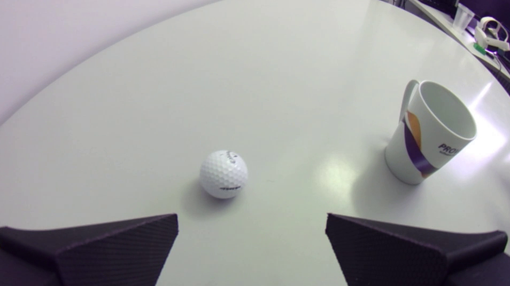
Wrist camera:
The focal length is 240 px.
From the ball at (223,175), how far is the cup at (429,134)? Roughly is fine. Answer: 0.19 m
How broad is the ball? Roughly is fine. Answer: 0.04 m
depth of the ball
Roughly is fine. Answer: 0.20 m
